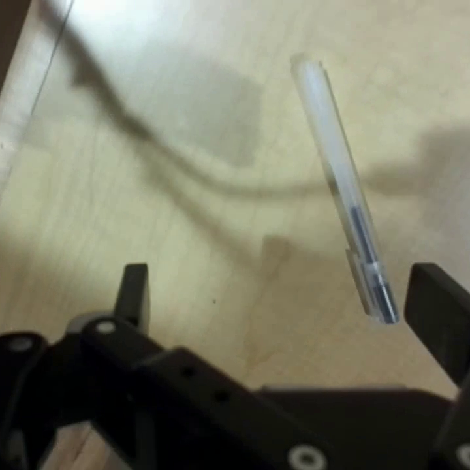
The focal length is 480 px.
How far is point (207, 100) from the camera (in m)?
0.243
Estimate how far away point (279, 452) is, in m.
0.071
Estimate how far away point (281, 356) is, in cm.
28.2
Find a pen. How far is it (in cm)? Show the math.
Pixel: (347, 188)
Edge pixels: (305, 56), (385, 323)
Apparent span = √((385 − 305)² + (323 − 56)²) = 279 px
Actual span ≈ 14.4 cm
Distance = focal length × actual span / apparent span = 480 × 14.4 / 279 = 24.8 cm
